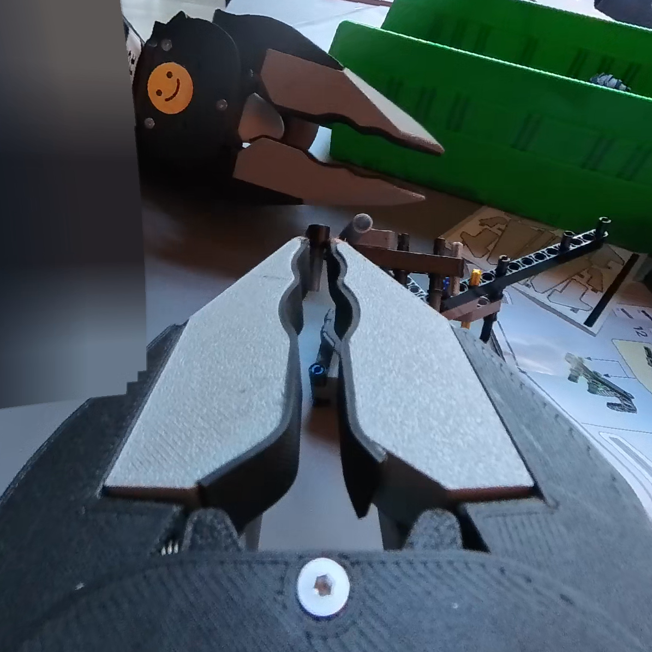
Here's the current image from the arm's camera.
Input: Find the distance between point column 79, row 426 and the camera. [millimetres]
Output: 74 millimetres.
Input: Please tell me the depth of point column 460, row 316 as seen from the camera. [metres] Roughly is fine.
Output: 0.22 metres.
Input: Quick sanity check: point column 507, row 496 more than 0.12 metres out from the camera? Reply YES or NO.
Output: NO.
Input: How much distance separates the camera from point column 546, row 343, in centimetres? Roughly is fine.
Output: 25 centimetres.
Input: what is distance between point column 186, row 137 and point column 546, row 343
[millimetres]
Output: 226 millimetres.
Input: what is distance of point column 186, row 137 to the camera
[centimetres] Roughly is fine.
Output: 22 centimetres.
